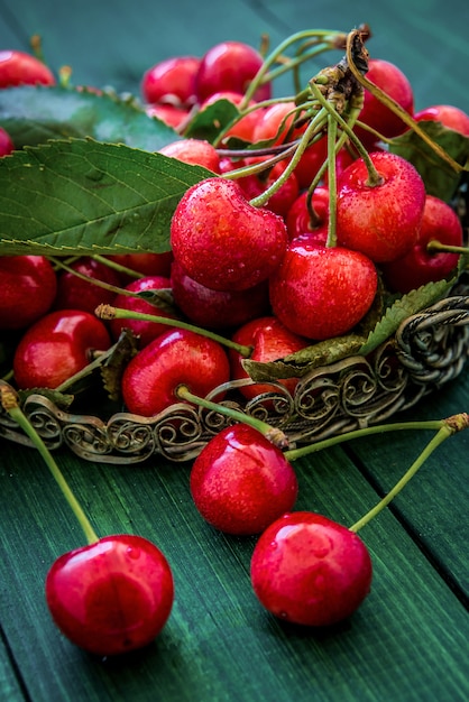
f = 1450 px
**Question:** Does the red cherry seen at (111, 594) fit in 4.6 cm of space side to side?
**Answer:** yes

**Question:** Order the cherry stem seen at (360, 435) and the red cherry seen at (111, 594) by distance to the camera: which is closest?
**Answer:** the red cherry

**Question:** i need the depth for the green leaf with serrated edge seen at (320, 348)
[centimeters] No need to be exact.
**Answer:** 31 cm

